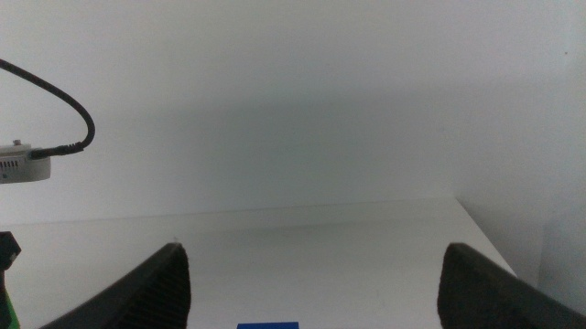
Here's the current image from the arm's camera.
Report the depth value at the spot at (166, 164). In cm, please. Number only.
65.5

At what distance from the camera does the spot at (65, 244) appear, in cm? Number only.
62.0

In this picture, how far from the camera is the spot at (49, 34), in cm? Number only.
59.7

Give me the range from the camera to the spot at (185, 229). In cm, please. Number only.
63.1

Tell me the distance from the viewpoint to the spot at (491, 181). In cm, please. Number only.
63.6

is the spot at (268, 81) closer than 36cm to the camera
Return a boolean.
false

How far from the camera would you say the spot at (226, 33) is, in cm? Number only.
58.4

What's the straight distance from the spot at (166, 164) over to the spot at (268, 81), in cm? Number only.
21.1

